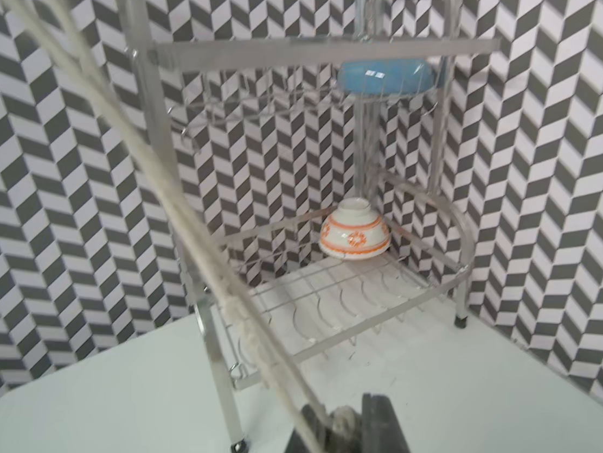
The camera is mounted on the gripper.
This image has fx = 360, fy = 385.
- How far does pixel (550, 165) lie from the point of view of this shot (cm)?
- Depth: 39.1 centimeters.
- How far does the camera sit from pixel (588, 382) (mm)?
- I'd say 424 millimeters.
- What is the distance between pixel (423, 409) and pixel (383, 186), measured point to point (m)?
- About 0.343 meters.
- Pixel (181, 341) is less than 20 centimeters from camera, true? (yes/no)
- No.
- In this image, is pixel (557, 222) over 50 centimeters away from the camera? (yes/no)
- No.
